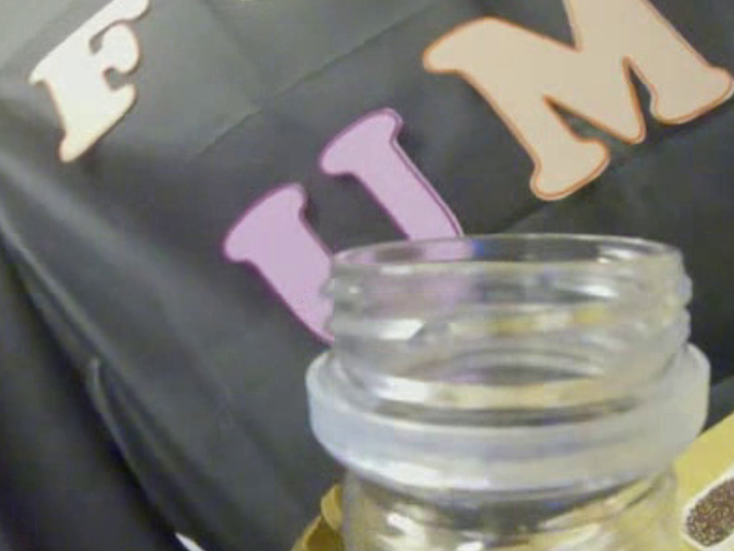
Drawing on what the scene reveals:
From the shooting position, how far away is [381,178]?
817 mm

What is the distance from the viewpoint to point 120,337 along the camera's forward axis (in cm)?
83.8

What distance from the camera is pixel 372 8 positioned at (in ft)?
2.774

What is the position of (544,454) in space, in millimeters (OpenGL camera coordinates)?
(20, -23, -63)

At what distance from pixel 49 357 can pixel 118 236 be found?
0.731ft

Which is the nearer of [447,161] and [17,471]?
[17,471]

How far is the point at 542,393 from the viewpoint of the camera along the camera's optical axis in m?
0.065

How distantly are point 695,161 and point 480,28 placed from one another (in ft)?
1.200

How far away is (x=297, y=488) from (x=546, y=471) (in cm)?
79.5

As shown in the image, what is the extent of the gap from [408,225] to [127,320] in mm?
423

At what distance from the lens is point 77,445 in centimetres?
71.7

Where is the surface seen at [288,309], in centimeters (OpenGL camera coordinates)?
(-10.7, -4.8, -83.0)

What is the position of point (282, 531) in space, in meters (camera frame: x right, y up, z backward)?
(-0.133, -0.392, -0.777)

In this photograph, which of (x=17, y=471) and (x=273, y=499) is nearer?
(x=17, y=471)

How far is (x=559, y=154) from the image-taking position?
0.764m

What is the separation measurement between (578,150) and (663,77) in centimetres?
18.0

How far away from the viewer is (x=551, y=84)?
773mm

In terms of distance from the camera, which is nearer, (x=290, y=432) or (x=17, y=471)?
(x=17, y=471)

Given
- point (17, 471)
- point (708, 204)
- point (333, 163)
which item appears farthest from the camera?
point (333, 163)

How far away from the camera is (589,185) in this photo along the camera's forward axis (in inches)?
29.65

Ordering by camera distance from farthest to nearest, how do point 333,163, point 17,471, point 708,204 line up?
point 333,163
point 708,204
point 17,471

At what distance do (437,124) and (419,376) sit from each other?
781mm

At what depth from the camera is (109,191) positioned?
91.0 centimetres
